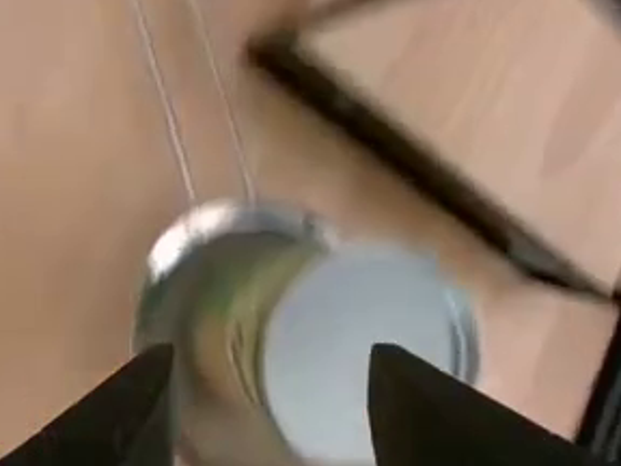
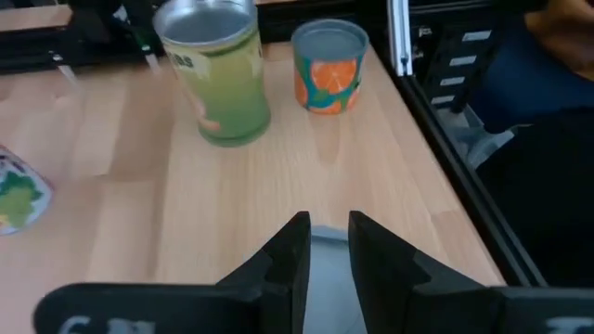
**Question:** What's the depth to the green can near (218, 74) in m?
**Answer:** 0.201 m

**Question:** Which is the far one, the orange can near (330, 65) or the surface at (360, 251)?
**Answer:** the orange can near (330, 65)

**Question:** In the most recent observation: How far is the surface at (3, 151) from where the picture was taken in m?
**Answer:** 0.241 m

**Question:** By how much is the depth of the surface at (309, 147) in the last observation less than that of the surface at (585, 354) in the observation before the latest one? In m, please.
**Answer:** 0.152 m

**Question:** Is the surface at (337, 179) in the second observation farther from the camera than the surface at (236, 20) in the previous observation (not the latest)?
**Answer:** no

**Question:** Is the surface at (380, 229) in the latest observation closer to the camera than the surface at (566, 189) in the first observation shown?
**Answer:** yes

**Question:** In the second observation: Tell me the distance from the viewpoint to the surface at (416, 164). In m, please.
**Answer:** 0.304 m

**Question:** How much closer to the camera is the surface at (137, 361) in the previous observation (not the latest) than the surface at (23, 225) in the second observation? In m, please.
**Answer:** 0.172 m

